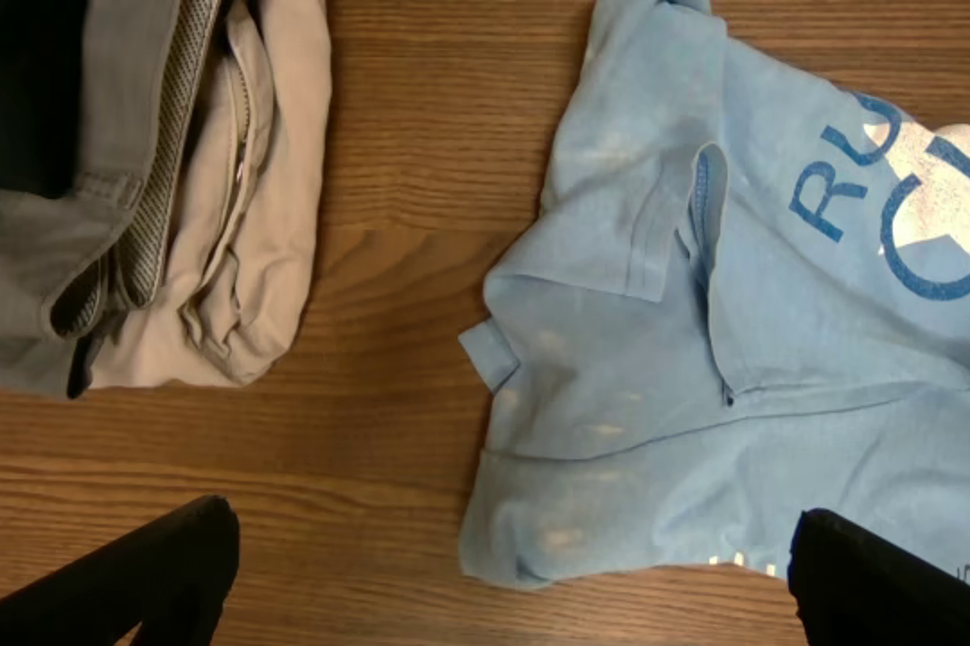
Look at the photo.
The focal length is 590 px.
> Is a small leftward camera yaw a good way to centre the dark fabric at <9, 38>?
yes
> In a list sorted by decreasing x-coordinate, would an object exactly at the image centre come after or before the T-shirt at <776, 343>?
after
